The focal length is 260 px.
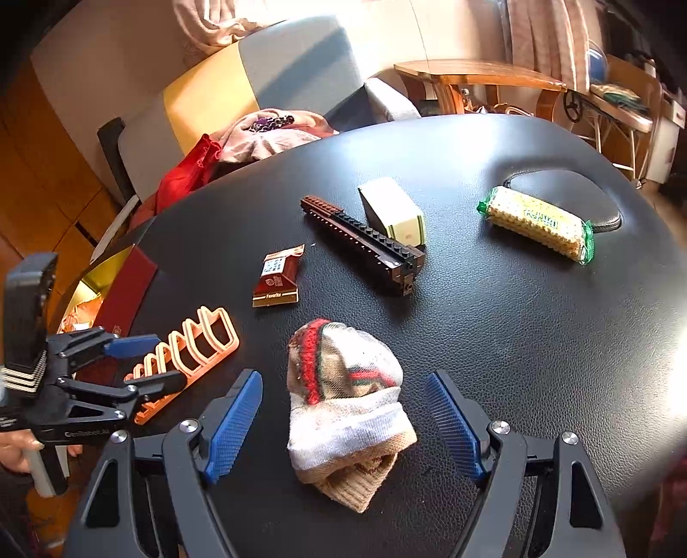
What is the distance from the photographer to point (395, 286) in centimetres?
17.6

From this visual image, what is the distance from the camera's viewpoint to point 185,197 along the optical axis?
1.525ft

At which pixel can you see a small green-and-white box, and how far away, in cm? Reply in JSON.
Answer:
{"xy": [393, 213], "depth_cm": 18.7}

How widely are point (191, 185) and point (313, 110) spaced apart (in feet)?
1.597

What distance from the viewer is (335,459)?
0.322 ft

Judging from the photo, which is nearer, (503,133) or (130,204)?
(503,133)

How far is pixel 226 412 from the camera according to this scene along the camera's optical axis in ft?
0.264

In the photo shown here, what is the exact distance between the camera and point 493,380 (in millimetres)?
129

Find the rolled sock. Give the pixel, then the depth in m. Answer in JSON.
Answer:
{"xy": [344, 404], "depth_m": 0.109}

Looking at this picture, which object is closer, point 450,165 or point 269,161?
point 450,165

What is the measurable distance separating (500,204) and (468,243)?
0.154 ft

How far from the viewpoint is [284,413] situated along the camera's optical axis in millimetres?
155

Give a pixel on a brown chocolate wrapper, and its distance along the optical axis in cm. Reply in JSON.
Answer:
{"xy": [279, 279], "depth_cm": 20.2}

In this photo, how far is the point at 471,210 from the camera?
0.210 meters

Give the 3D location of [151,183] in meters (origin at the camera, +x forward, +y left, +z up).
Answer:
(0.891, 0.880, 0.541)

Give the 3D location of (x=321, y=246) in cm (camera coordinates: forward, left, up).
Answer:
(23.4, 1.9, 4.8)

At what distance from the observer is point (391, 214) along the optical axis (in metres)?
0.187

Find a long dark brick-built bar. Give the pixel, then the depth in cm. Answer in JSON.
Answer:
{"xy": [365, 245], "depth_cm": 18.2}

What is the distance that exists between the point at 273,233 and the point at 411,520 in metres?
0.274

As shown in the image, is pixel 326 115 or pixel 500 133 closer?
pixel 500 133

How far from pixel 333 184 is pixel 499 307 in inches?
9.04
